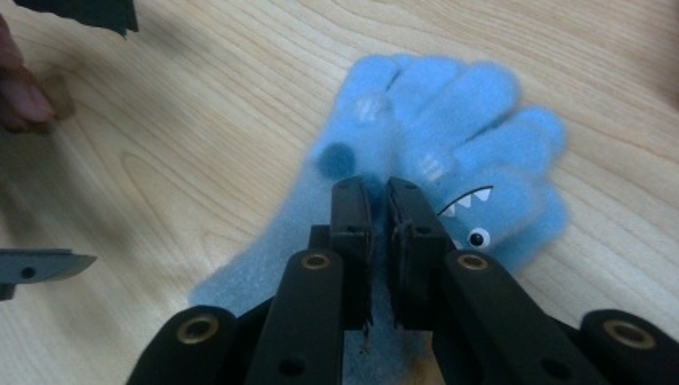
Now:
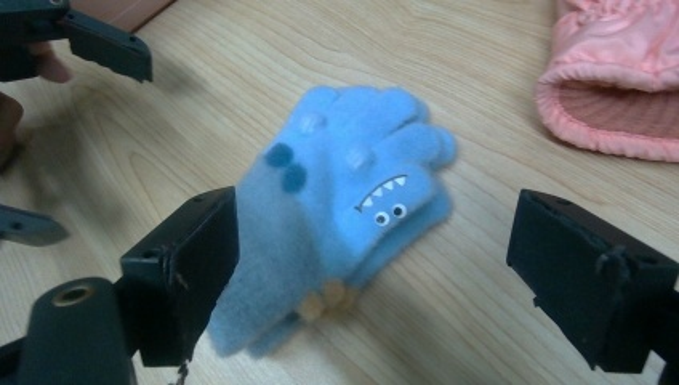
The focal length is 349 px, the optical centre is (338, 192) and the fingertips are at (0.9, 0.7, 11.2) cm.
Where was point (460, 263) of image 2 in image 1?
[585, 295]
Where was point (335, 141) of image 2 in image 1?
[406, 137]
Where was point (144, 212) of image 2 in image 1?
[151, 232]
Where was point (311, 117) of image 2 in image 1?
[371, 101]
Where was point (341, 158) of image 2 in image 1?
[414, 163]
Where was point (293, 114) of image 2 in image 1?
[342, 96]
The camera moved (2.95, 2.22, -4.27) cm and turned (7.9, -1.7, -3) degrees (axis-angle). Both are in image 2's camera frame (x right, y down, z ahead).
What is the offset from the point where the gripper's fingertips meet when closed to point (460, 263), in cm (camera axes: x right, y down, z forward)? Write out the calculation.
In image 1: (585, 295)
Lens distortion: small
Corrected for the turn = (585, 295) rotated by (-7.9, 1.7, 3) degrees = (608, 367)
Shift in x = 608 - 460 = 148 px
Pixels from centre = 608 - 338 = 270 px
Depth = (focal length · move right - pixels from centre · move ahead) / shift = (349 · 2.95 - 270 · (-4.27)) / 148 = (1029.55 - (-1152.9)) / 148 = 2182.45 / 148 = 14.7 cm
Right of the camera = (x - centre x) · depth / focal length = (460 - 338) · 14.7 / 349 = 5.1 cm
Down from the camera = (y - centre y) · depth / focal length = (263 - 192) · 14.7 / 349 = 3.0 cm
Offset = (right, down, depth) - fingertips = (5.1, 3.0, 14.7) - (0.9, 0.7, 11.2) = (4.2, 2.3, 3.5) cm
Between the fingers? no
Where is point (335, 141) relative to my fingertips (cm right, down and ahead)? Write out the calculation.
In image 1: (406, 137)
Lens distortion: small
Corrected for the turn = (406, 137) rotated by (-7.9, 1.7, 3) degrees = (418, 189)
Shift in x = 418 - 335 = 83 px
Pixels from centre = 418 - 338 = 80 px
Depth = (focal length · move right - pixels from centre · move ahead) / shift = (349 · 2.95 - 80 · (-4.27)) / 83 = (1029.55 - (-341.6)) / 83 = 1371.15 / 83 = 16.5 cm
Right of the camera = (x - centre x) · depth / focal length = (335 - 338) · 16.5 / 349 = -0.1 cm
Down from the camera = (y - centre y) · depth / focal length = (141 - 192) · 16.5 / 349 = -2.4 cm
Offset = (right, down, depth) - fingertips = (-0.1, -2.4, 16.5) - (0.9, 0.7, 11.2) = (-1.0, -3.1, 5.3) cm
Between the fingers? no
